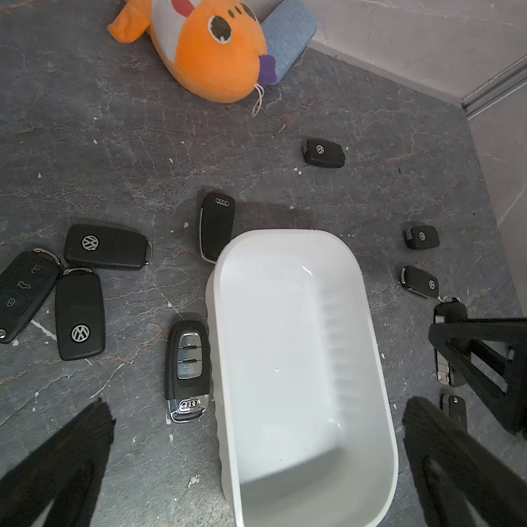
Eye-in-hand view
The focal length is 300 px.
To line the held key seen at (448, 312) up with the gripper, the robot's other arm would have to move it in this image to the left.
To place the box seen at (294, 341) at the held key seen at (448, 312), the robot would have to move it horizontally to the right in the image.
